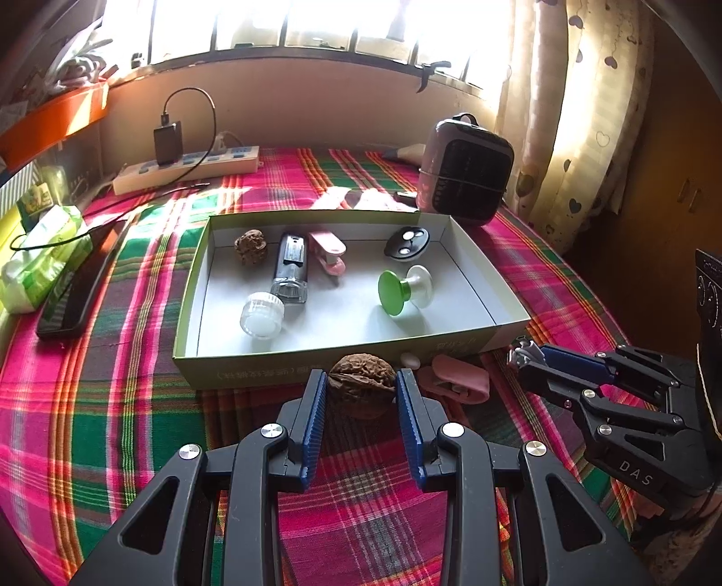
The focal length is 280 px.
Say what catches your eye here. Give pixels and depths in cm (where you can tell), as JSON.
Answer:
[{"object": "green-and-white spool", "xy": [404, 288], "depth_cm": 19.8}, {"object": "power strip", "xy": [186, 162], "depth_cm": 32.0}, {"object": "pink clip", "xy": [330, 252], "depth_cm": 21.1}, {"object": "tissue pack", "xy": [41, 261]}, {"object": "green cardboard box", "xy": [271, 372], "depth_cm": 14.3}, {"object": "key fob", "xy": [406, 242], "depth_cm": 25.4}]

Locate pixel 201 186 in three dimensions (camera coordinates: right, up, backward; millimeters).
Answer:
(-223, 168, -317)

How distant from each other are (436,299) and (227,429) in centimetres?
18.8

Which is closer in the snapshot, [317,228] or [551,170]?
[317,228]

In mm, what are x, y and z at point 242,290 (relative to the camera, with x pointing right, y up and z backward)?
(-91, 13, -201)

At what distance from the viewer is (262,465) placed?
0.203ft

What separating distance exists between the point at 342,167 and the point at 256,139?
0.678 feet

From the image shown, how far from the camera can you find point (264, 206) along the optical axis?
11.59 inches

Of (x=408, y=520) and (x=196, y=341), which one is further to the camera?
(x=196, y=341)

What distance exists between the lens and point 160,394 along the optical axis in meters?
0.134

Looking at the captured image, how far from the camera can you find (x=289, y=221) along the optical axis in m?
0.233

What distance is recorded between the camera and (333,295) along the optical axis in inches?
8.43

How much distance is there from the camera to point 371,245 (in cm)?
26.8

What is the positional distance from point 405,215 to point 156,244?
25.6cm

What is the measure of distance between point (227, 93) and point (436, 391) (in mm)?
588

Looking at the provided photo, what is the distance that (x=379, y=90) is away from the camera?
1.477ft

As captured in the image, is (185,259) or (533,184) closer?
(185,259)

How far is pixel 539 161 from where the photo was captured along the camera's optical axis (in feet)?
1.304
